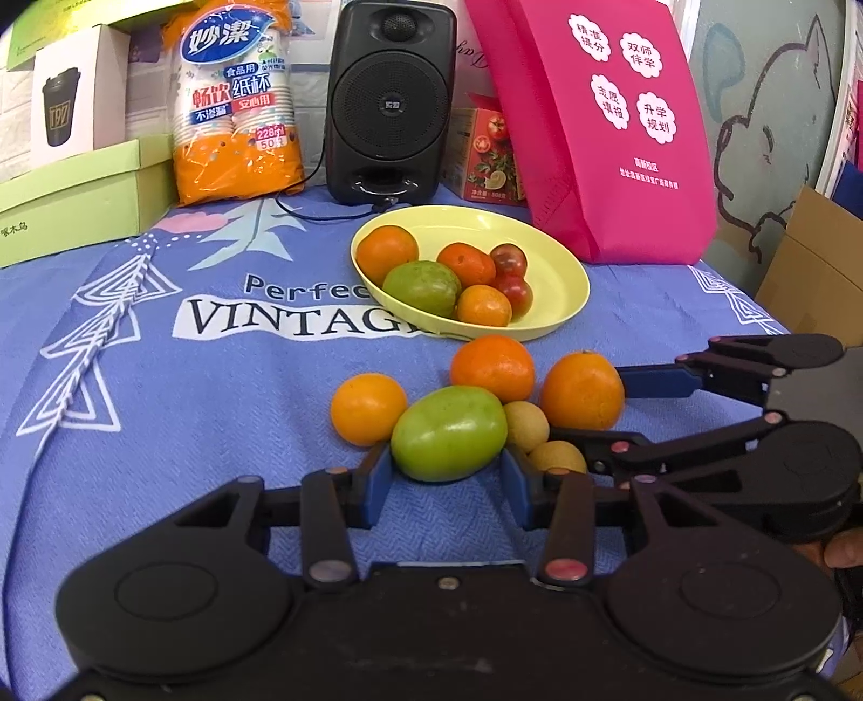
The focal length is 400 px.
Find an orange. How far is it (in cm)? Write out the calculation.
Position in the image: (368, 409)
Endpoints: (346, 442), (385, 375)
Apparent span = √((385 - 346)² + (442 - 375)²) = 78 px
True span ≈ 3.3 cm
Distance from the camera = focal length × true span / apparent span = 400 × 3.3 / 78 = 16.9 cm
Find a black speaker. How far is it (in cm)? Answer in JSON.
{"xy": [391, 103], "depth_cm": 33.6}
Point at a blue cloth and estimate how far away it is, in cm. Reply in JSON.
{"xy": [162, 410], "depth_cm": 15.5}
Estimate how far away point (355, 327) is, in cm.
23.7
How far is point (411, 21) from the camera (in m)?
0.296
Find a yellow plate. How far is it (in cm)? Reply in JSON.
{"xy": [561, 270], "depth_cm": 32.5}
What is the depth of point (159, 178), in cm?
30.3
